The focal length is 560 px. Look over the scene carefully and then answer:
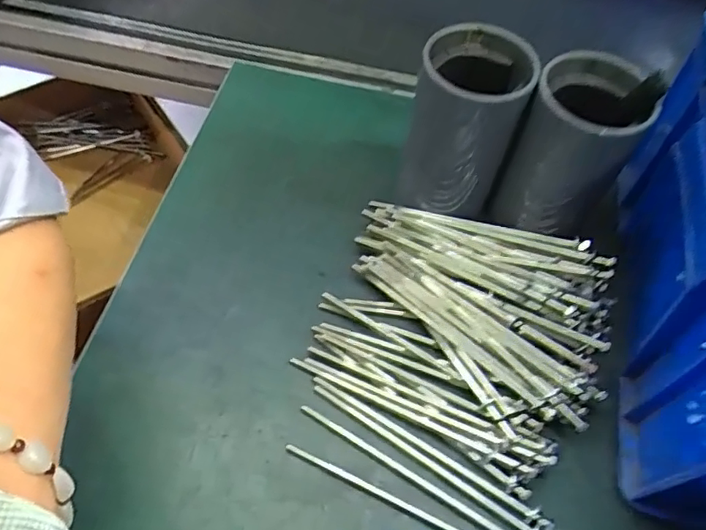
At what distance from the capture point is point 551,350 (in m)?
0.378

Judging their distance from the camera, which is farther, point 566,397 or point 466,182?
point 466,182

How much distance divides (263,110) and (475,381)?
0.967ft

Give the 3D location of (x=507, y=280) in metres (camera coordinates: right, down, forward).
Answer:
(0.109, 0.011, 0.400)

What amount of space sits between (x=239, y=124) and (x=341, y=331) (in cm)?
22.0

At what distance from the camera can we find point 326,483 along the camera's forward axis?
33.9 centimetres

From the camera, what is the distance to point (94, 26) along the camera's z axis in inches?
22.54

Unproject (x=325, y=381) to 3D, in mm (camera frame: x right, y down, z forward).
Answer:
(-18, 76, 369)

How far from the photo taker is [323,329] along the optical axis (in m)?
0.387

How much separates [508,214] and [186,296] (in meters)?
0.253

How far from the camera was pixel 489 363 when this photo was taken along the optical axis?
0.378m

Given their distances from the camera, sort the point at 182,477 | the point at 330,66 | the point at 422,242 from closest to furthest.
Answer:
the point at 182,477 → the point at 422,242 → the point at 330,66

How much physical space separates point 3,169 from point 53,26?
37.5 cm

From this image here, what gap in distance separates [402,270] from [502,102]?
0.131 m

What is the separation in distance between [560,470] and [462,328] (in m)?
0.106

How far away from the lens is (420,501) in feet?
1.099

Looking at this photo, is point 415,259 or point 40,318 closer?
point 40,318

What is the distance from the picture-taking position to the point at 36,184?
0.934ft

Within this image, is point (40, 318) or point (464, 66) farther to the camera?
point (464, 66)

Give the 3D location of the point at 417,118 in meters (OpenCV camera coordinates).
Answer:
(0.044, -0.101, 0.390)

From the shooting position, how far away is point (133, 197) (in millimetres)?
761

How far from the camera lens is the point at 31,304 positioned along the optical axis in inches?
9.78

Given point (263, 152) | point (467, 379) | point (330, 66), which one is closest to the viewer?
point (467, 379)
